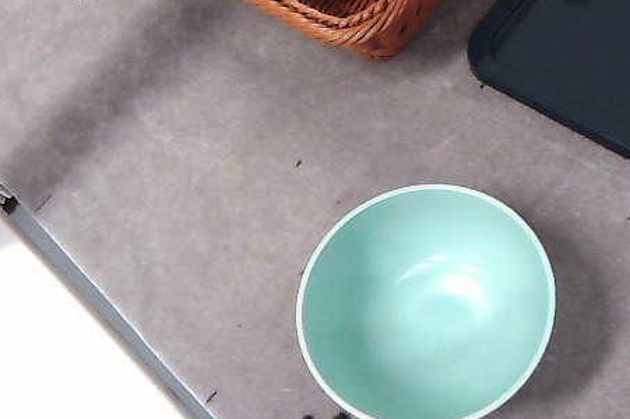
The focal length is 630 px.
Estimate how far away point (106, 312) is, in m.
0.432
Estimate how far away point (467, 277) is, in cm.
33.9
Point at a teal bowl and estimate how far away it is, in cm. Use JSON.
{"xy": [425, 306], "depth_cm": 34.4}
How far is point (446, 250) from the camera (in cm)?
34.0
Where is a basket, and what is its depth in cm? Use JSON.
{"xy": [372, 24], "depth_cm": 34.5}
